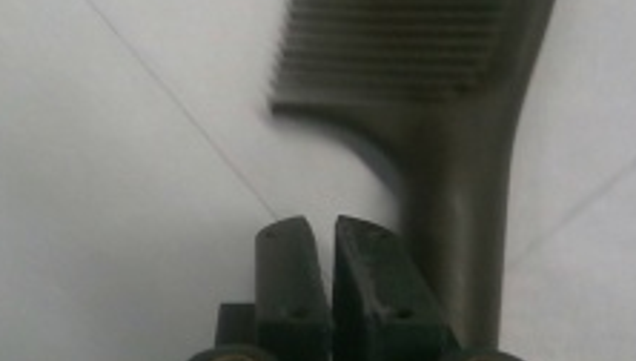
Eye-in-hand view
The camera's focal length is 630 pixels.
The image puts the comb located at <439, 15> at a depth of 13 cm.
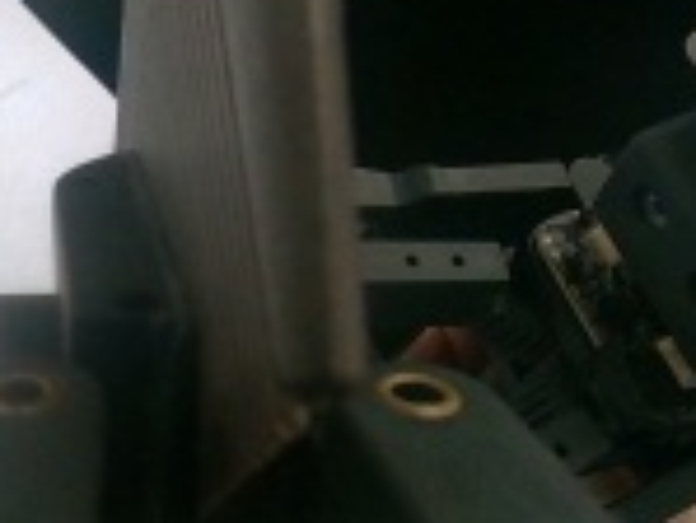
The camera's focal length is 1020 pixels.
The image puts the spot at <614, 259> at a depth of 23 cm.
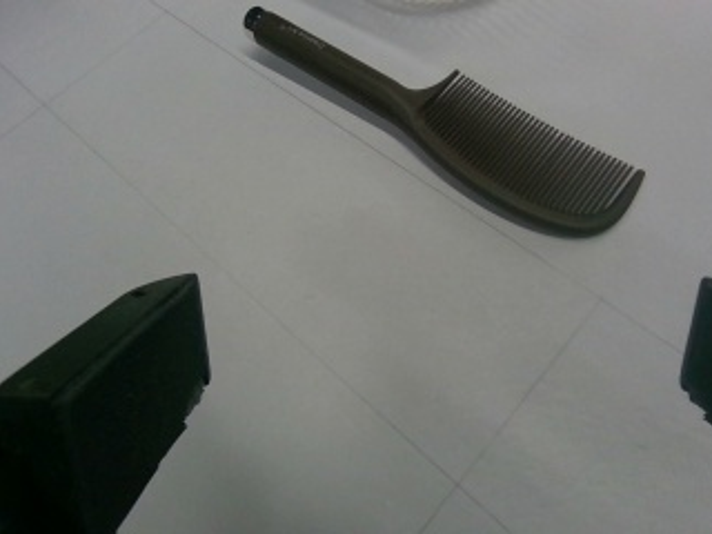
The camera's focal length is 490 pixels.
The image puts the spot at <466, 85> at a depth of 24 cm.
